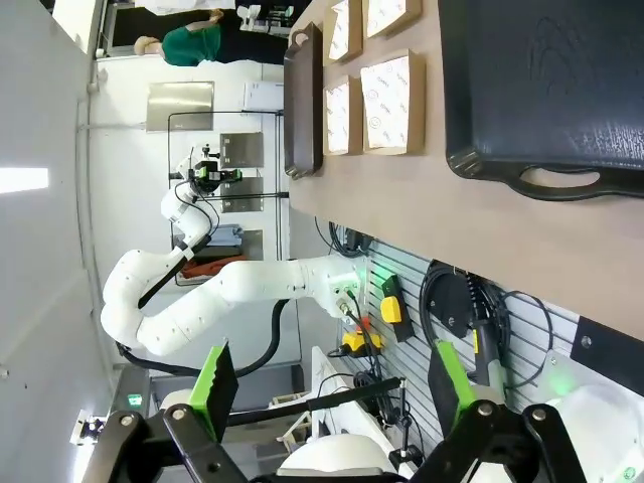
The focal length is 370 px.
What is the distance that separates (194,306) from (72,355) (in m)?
3.054

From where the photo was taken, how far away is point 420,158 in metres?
0.473

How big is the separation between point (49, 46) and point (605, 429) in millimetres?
3978

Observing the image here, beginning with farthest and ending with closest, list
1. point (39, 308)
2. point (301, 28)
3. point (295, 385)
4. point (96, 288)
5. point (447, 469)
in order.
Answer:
1. point (295, 385)
2. point (96, 288)
3. point (39, 308)
4. point (301, 28)
5. point (447, 469)

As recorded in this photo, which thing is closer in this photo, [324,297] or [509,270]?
[509,270]

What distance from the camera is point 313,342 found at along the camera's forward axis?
4061 millimetres

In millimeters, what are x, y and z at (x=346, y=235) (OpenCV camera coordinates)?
(55, -38, 1024)

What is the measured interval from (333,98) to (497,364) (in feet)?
1.921

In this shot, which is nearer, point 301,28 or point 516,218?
point 516,218

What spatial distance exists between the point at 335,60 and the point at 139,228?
13.134 feet

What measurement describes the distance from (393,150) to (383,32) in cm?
20.0

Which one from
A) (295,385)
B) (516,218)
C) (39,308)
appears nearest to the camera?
(516,218)

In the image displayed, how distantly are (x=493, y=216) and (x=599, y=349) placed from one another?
21.8cm

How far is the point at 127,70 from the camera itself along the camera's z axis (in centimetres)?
363.8

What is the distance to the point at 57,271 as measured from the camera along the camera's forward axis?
109.83 inches

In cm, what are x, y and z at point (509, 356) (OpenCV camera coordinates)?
(29.0, 17.0, 51.3)

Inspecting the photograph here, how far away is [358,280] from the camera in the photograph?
100.0 cm

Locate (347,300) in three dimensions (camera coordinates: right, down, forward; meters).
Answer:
(0.057, 0.140, 0.999)

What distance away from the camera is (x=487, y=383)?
49.4 centimetres

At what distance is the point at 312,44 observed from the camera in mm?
788

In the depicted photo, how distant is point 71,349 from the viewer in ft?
9.404

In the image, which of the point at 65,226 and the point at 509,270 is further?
the point at 65,226

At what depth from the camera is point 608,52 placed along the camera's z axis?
19.3 cm
